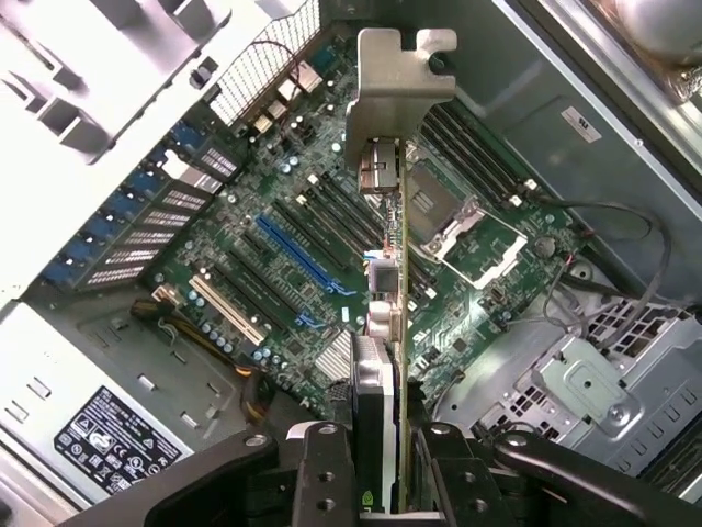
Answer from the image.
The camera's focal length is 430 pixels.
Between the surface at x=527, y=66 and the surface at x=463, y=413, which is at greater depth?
surface at x=463, y=413
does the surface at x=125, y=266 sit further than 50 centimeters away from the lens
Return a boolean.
False
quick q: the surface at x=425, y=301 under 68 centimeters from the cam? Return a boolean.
True
